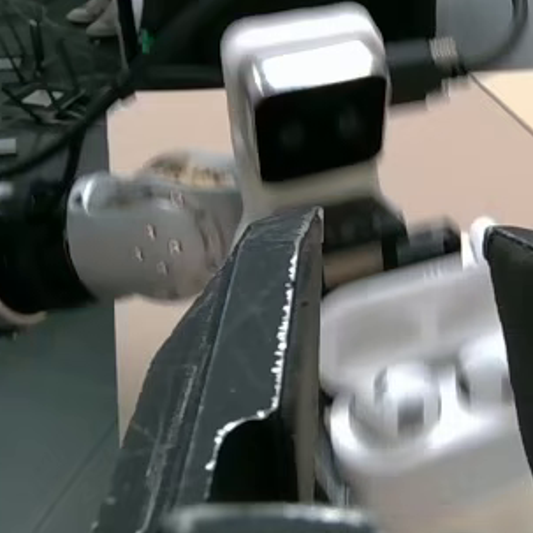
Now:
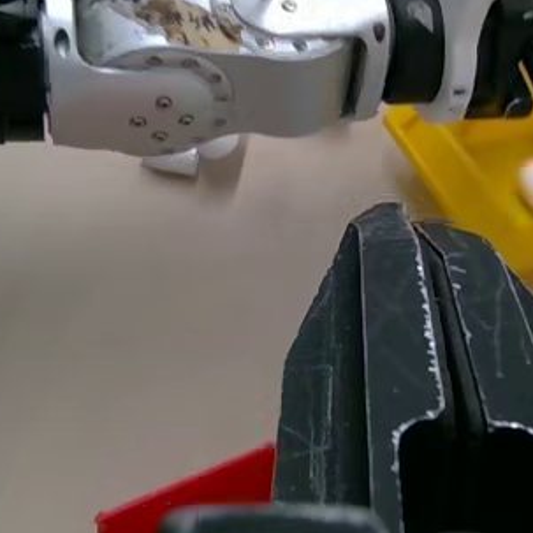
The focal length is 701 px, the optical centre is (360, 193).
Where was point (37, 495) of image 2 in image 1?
out of view
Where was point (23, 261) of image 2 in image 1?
hidden
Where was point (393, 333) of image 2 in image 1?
on the gripper
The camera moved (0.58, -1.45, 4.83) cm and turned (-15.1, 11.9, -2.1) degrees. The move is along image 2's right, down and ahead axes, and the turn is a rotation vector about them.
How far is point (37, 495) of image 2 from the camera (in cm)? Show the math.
In image 1: out of view, so can't triangulate
Estimated depth: about 24.3 cm
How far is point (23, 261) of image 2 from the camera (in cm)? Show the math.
In image 1: hidden, so can't triangulate
Estimated depth: about 30.7 cm
